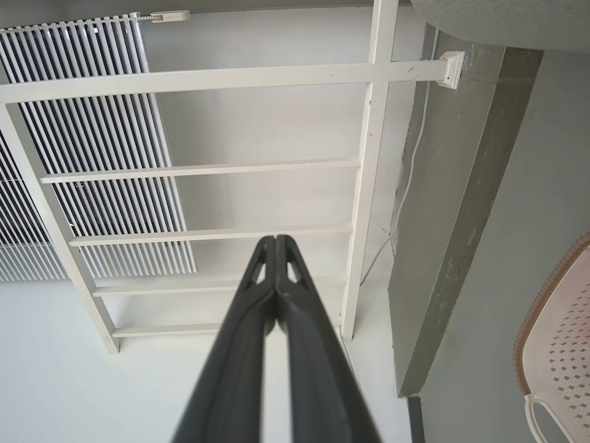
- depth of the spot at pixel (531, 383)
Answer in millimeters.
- around 445 millimeters
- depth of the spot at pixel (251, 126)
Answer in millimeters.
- around 948 millimeters
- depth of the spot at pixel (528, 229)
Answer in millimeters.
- around 603 millimeters
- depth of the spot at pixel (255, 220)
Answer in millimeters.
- around 1112 millimeters
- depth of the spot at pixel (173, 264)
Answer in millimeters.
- around 1002 millimeters
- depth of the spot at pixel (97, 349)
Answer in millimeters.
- around 1056 millimeters
